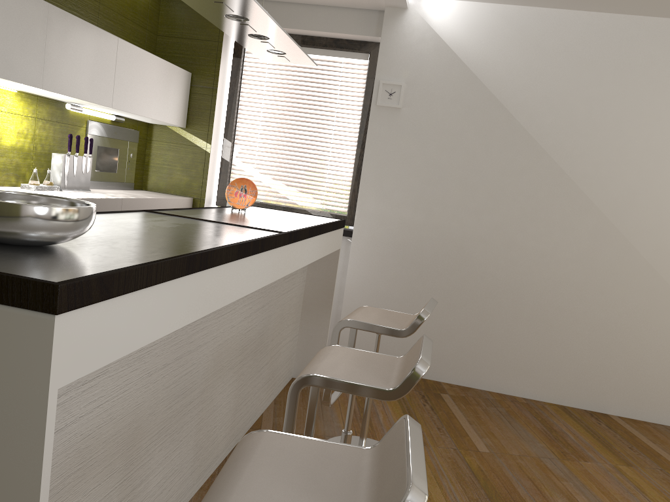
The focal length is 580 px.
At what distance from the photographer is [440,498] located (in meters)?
2.68

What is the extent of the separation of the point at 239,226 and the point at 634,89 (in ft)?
9.94

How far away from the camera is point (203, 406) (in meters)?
2.36

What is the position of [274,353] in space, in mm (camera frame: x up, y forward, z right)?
(-604, 3400, -355)

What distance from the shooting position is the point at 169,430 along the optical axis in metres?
2.06

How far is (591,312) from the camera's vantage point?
4124 millimetres

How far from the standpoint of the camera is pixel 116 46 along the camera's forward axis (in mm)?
3563

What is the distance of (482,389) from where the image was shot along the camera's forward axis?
431 cm

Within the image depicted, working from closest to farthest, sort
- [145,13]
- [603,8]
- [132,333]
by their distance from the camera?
[132,333]
[603,8]
[145,13]

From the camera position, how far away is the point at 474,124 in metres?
4.15

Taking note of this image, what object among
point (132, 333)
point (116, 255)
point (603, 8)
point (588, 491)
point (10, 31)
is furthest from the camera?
point (603, 8)

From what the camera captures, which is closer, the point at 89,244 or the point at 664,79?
the point at 89,244

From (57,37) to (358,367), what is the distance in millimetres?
2384

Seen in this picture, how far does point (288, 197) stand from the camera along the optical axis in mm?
4769

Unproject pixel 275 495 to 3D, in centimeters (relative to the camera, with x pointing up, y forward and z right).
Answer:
(-49, 115, -12)

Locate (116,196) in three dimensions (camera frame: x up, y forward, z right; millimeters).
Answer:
(351, 3724, -1405)

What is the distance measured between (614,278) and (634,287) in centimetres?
15

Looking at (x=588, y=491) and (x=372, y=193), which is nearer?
(x=588, y=491)

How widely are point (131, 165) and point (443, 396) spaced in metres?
2.94

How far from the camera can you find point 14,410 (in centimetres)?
102

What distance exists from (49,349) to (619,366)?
4.06 meters

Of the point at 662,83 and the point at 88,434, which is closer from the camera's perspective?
the point at 88,434

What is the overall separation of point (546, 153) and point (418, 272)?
48.5 inches
